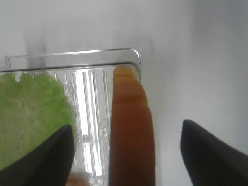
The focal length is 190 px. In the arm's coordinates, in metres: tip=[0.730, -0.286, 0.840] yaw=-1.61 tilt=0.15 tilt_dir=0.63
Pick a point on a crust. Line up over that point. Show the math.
Crust: pixel (130, 135)
Where the gripper would land: (130, 93)
Offset right in the picture ~ 0.004 m
Offset up in the picture ~ 0.019 m, after correcting for the viewing angle (in raw pixels, the point is below the landing spot)
Picture right, in the arm's axes = (cos(yaw), sin(yaw)) = (cos(-1.61), sin(-1.61)) = (-0.039, -0.999)
Picture up, in the arm's axes = (-sin(yaw), cos(yaw)) = (0.999, -0.039)
Move = offset right * picture right + offset up * picture up = 0.004 * (-0.039, -0.999) + 0.019 * (0.999, -0.039) = (0.019, -0.005) m
Goal = tip + move = (0.730, -0.286) + (0.019, -0.005) = (0.749, -0.291) m
Distance to move = sqrt(0.019**2 + (-0.005)**2) = 0.01965 m
Lined up already (within 0.02 m)? 0.01965 < 0.02, so yes
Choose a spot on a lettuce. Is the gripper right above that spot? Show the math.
Lettuce: pixel (31, 116)
Where the gripper would land: (130, 93)
Offset right in the picture ~ -0.097 m
Offset up in the picture ~ -0.019 m
Picture right, in the arm's axes = (cos(yaw), sin(yaw)) = (cos(-1.61), sin(-1.61)) = (-0.039, -0.999)
Picture up, in the arm's axes = (-sin(yaw), cos(yaw)) = (0.999, -0.039)
Move = offset right * picture right + offset up * picture up = -0.097 * (-0.039, -0.999) + (-0.019) * (0.999, -0.039) = (-0.015, 0.098) m
Goal = tip + move = (0.730, -0.286) + (-0.015, 0.098) = (0.715, -0.188) m
Distance to move = sqrt((-0.015)**2 + 0.098**2) = 0.099 m
Lined up (within 0.02 m)? 0.099 >= 0.02, so no
